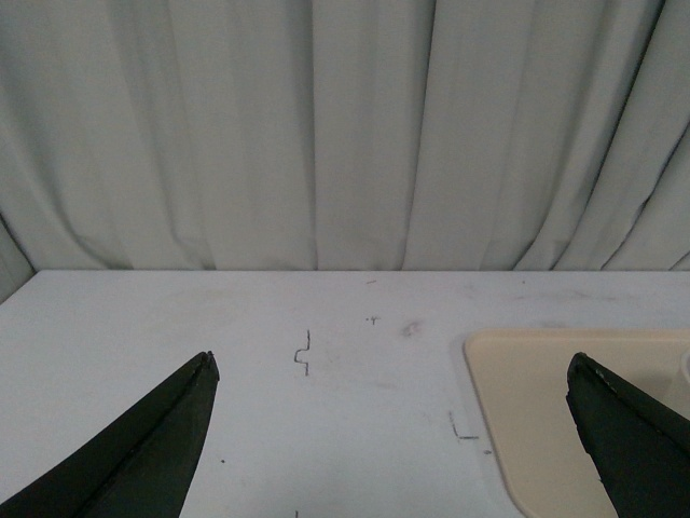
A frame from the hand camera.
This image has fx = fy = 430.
Checking the point at column 256, row 86 against the point at column 179, row 213, the farther from the camera turns out to be the point at column 179, row 213.
The distance separating the point at column 126, row 251 and the point at column 256, row 86 is roughly 30.6 centimetres.
The distance from the point at column 179, row 213 to the point at column 461, row 467 is 43.8 centimetres.
The estimated depth of the point at column 498, row 335 from the camera is 49.5 centimetres.
Of the point at column 126, row 251 and the point at column 461, row 467, the camera is closer to the point at column 461, row 467.
